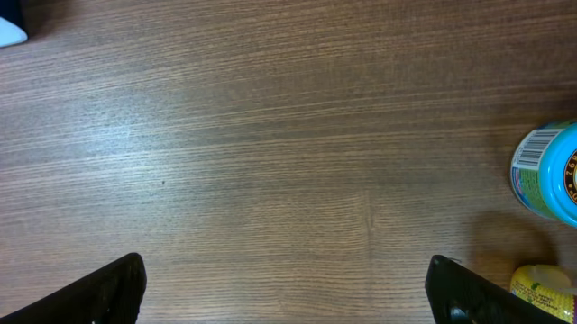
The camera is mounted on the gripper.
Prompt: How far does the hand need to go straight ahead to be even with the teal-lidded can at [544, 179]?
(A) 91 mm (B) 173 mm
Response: A

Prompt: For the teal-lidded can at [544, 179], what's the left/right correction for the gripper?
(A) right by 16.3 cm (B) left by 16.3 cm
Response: A

